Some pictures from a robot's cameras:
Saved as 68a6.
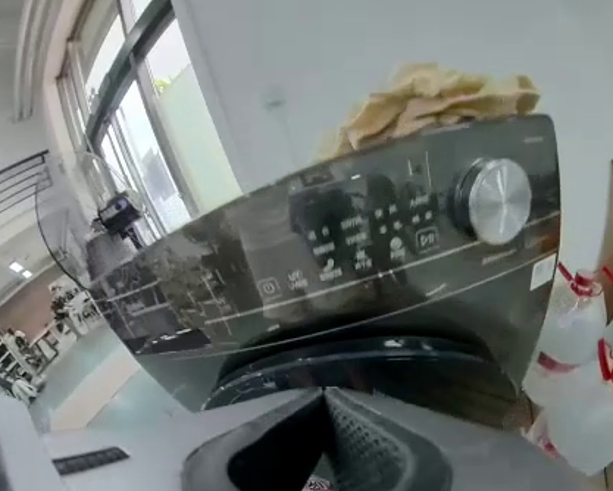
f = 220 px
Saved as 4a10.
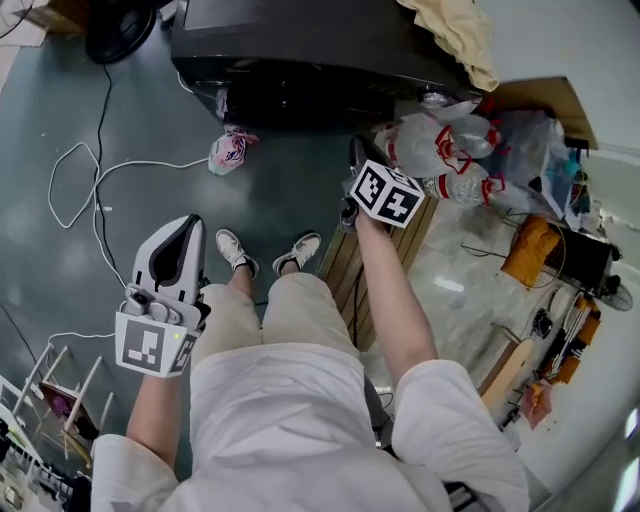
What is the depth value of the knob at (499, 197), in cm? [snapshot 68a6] approx. 13.7 centimeters
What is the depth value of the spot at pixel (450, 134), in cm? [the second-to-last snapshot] approx. 14.5 centimeters
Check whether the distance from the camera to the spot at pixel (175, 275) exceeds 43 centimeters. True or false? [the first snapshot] false
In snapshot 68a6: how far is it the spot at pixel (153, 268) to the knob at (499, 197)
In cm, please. approx. 32.4 centimeters
